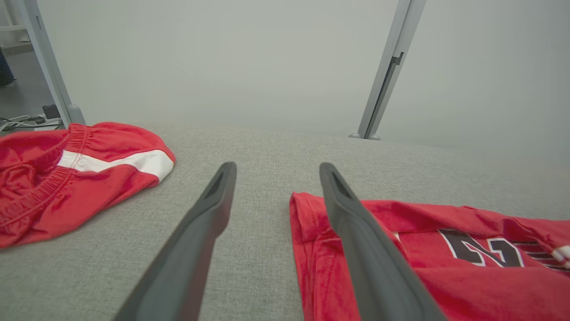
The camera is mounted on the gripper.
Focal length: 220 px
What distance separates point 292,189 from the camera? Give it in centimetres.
Approximately 27.2 centimetres.
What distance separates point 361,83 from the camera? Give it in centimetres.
Approximately 64.7 centimetres.
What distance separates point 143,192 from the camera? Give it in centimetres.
Approximately 24.6 centimetres.
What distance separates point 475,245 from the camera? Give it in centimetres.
Approximately 21.3 centimetres.
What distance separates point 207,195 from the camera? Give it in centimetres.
Approximately 8.0 centimetres.
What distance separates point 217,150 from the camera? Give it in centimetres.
Approximately 34.0 centimetres.
